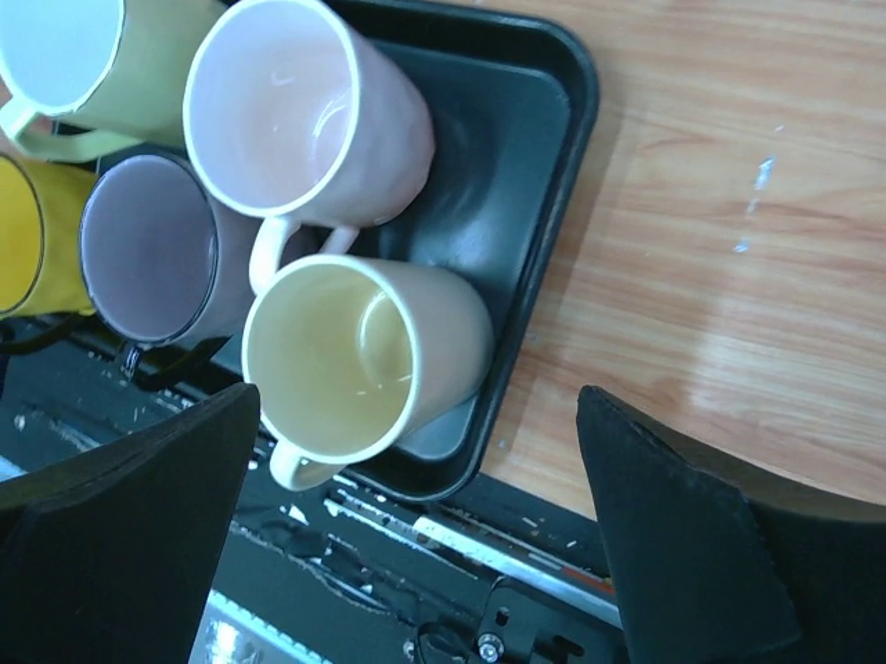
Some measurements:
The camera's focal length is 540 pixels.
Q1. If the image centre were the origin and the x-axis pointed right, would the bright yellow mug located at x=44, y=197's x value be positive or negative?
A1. Negative.

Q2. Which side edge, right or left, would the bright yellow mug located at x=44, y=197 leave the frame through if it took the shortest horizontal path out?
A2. Left.

